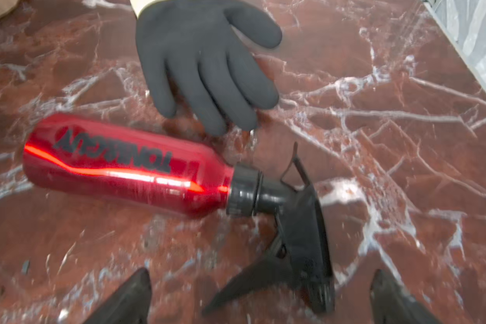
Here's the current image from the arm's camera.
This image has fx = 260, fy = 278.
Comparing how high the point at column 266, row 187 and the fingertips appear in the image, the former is higher.
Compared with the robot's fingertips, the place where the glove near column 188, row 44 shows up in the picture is higher.
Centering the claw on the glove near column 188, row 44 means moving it 64mm left and 48mm up.
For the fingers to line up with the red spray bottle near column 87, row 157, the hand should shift 100mm left.
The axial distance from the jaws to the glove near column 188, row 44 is 177mm.
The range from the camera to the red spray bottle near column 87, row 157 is 151mm.
